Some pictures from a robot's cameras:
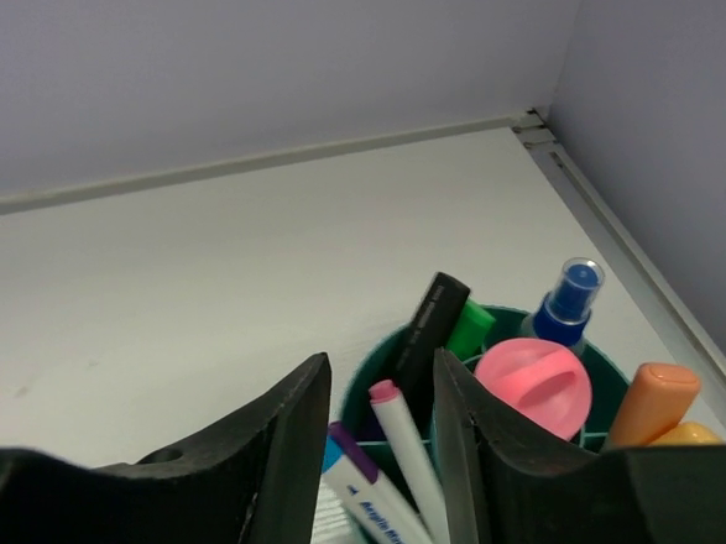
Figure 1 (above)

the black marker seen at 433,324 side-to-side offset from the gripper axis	0.02m right.
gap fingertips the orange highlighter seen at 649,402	0.12m.
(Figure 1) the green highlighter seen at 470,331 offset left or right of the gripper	0.04m right.
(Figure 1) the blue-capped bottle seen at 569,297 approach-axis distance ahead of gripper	0.05m.
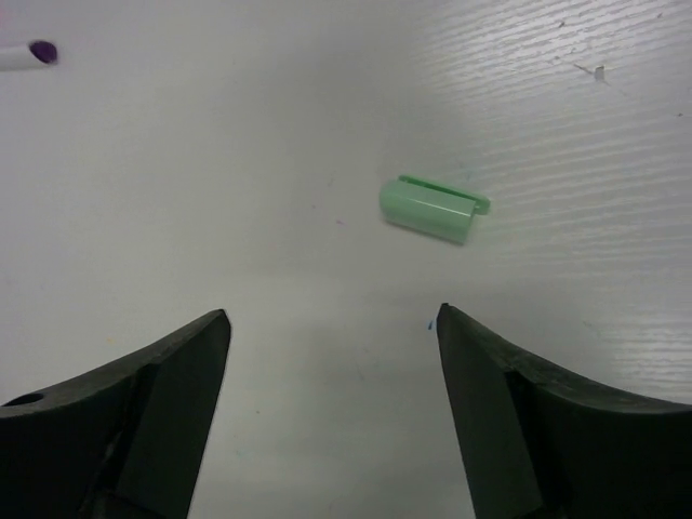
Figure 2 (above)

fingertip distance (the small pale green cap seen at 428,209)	0.06m.
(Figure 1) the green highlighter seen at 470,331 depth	0.24m.
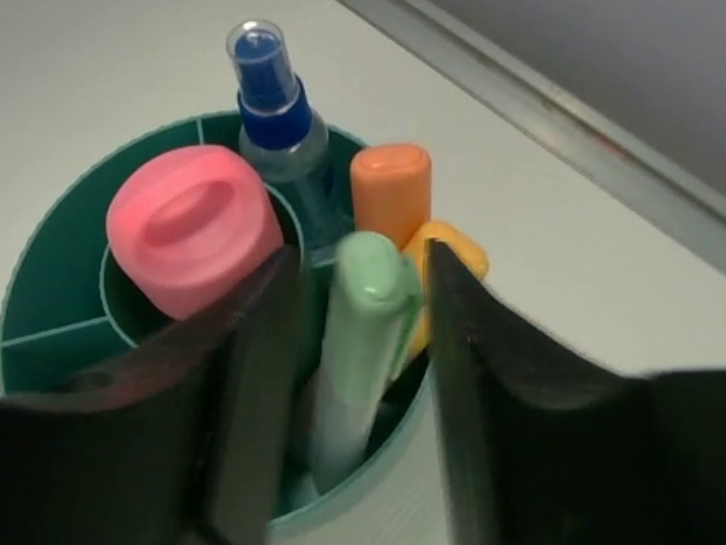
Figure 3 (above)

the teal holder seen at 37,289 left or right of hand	Left.
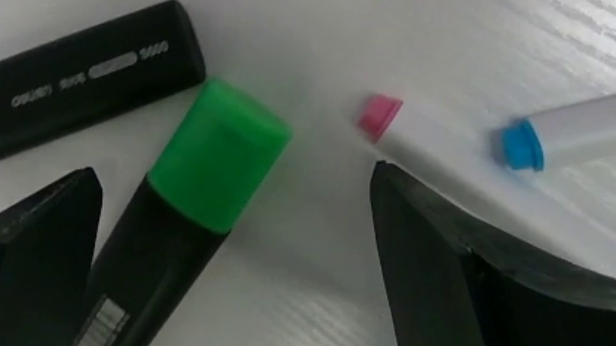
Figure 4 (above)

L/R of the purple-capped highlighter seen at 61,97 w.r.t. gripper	Left.
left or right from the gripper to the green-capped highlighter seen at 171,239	Left.
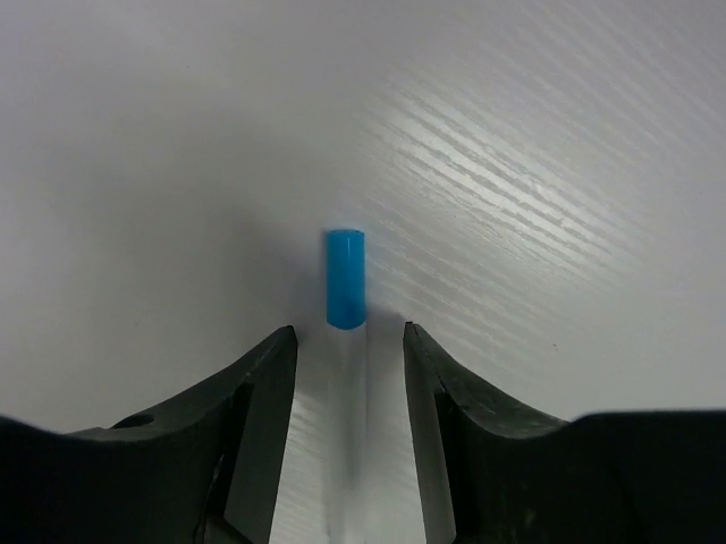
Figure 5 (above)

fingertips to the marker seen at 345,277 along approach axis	0.01m.
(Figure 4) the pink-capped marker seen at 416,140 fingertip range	0.05m.
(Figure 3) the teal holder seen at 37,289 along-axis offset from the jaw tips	0.04m.
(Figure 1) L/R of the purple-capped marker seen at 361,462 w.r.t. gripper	Left.
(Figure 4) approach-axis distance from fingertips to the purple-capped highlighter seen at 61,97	0.02m.
